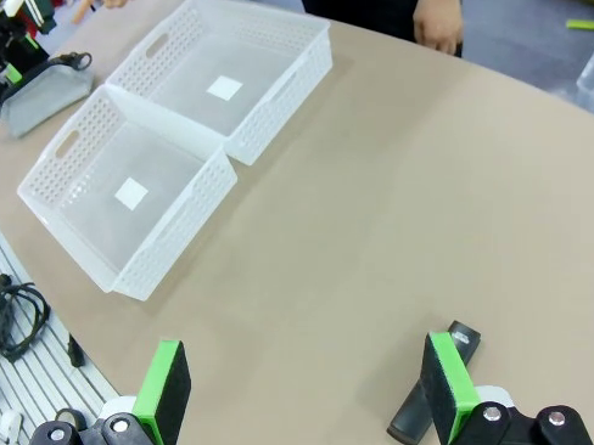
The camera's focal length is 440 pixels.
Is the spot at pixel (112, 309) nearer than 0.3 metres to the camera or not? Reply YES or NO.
NO.

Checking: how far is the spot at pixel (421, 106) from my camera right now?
53 centimetres.

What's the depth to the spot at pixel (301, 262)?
48 centimetres.

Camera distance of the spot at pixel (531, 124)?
47 centimetres.

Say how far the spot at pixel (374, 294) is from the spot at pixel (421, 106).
25 centimetres.

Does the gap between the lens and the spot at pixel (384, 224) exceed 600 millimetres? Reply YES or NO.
NO.

